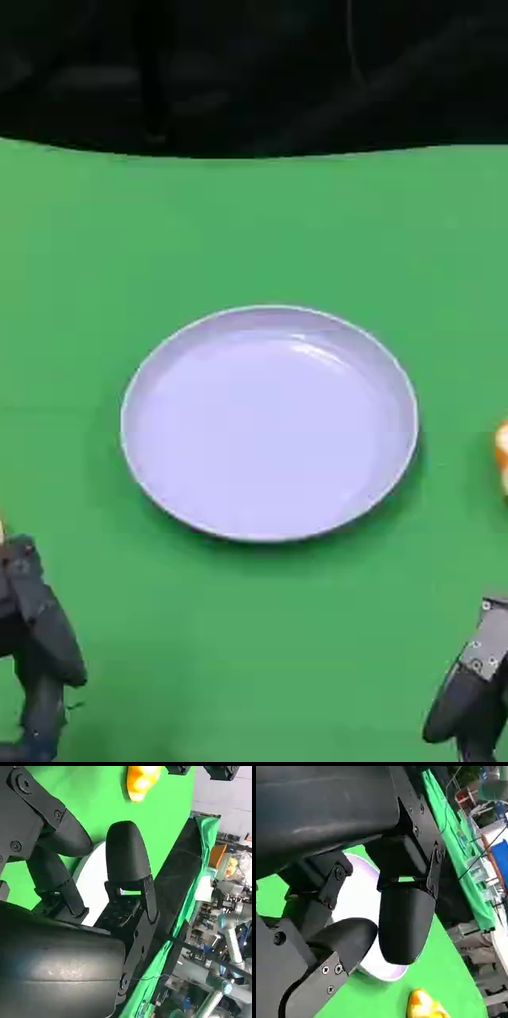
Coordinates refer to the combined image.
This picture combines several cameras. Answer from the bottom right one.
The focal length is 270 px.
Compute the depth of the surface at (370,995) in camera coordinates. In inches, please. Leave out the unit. 13.6
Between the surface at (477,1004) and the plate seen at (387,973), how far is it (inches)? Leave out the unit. 17.9
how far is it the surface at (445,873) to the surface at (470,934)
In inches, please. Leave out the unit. 11.0
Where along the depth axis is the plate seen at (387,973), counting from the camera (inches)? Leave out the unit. 15.1
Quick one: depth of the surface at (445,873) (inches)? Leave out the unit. 39.3
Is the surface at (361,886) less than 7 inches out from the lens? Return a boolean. false
